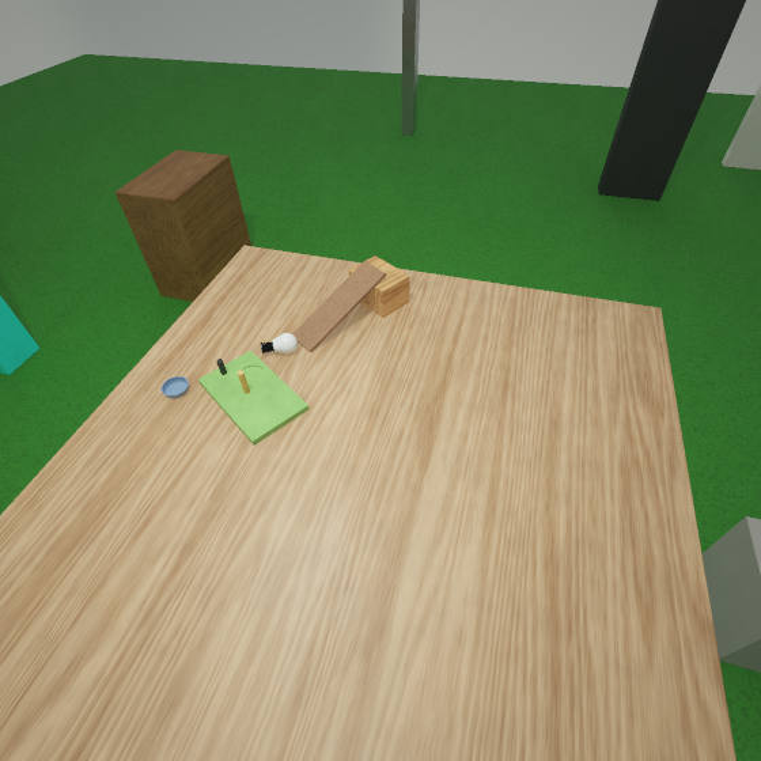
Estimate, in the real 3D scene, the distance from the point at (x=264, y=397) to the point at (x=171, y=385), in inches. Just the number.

8.0

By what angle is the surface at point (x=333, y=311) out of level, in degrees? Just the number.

22

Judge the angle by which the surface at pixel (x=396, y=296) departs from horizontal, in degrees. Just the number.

90

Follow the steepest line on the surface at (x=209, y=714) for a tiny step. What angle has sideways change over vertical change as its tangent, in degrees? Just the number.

90

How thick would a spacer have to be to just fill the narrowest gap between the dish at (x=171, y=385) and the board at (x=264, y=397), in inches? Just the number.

0.7

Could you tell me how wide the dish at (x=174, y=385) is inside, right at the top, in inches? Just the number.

1.9

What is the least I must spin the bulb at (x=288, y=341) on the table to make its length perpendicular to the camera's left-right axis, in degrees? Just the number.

76

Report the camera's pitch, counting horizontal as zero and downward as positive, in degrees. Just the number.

47

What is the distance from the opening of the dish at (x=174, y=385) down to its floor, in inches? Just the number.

0.5

